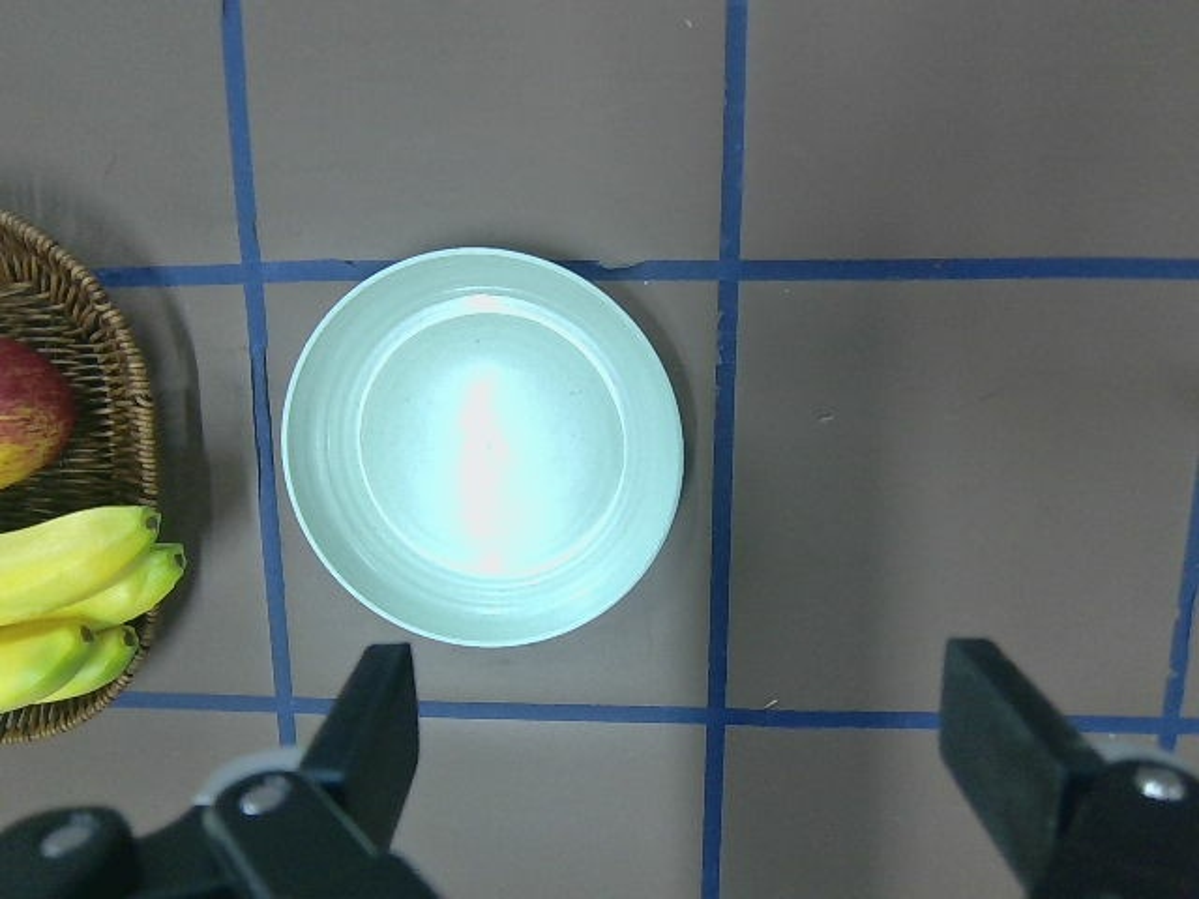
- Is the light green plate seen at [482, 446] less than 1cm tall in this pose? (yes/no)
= No
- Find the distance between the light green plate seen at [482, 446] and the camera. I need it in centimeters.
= 44.1
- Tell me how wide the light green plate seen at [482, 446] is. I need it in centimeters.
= 19.4
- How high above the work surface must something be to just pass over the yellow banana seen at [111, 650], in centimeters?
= 6.8
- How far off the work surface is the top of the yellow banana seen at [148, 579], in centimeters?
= 7.1
